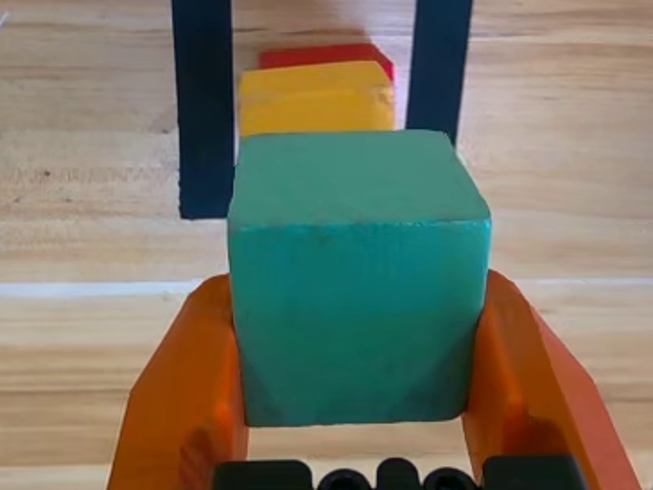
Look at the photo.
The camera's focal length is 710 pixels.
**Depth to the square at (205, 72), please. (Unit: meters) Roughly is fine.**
Approximately 0.24m

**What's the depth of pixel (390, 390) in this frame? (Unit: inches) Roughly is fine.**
Approximately 5in

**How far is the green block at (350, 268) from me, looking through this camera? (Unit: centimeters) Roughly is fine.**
Approximately 11cm

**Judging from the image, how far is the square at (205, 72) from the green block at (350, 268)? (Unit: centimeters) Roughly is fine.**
Approximately 16cm

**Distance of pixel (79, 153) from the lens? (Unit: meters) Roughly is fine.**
Approximately 0.25m

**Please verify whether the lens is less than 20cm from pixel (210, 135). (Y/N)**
N

